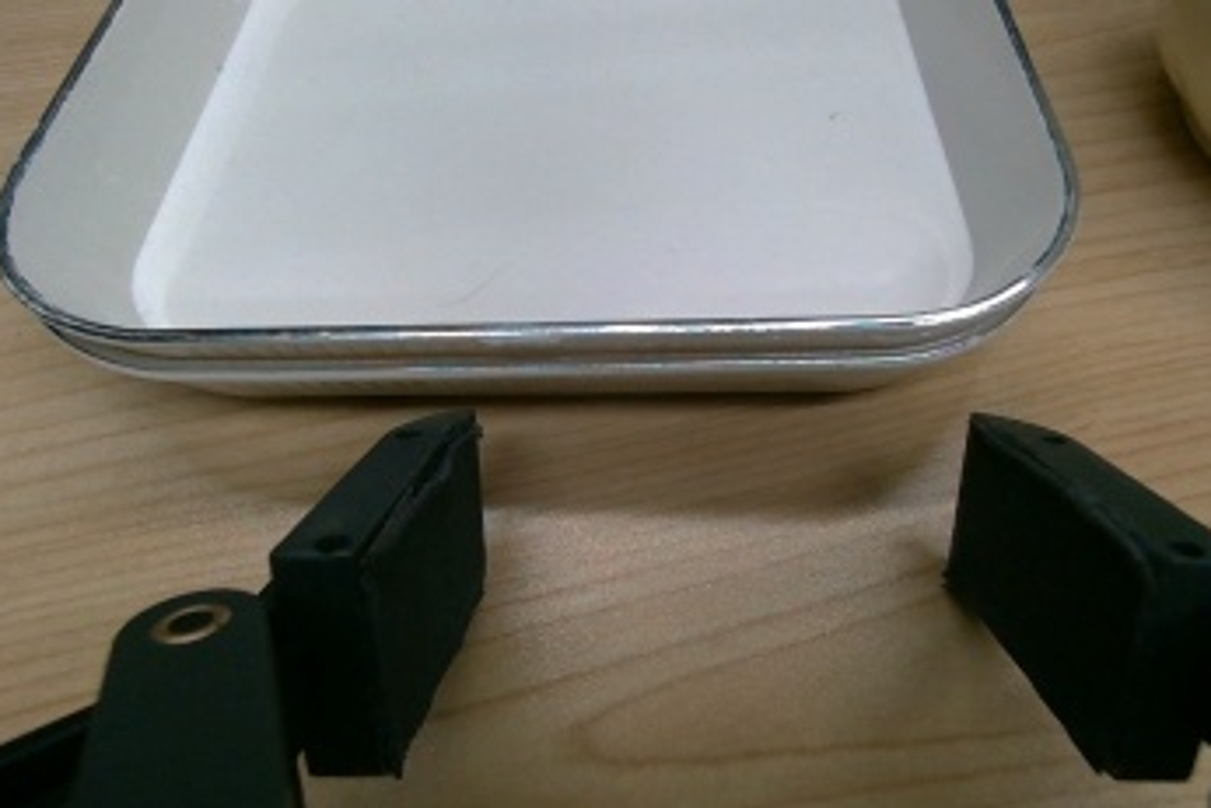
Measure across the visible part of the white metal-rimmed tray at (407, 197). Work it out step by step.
Physical size ≈ 15.1 cm
Opposite edges: (5, 195), (1072, 195)
Size in pixels = 1072 − 5 = 1067 px
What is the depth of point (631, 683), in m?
0.098
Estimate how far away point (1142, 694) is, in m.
0.064
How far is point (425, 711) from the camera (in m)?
0.074
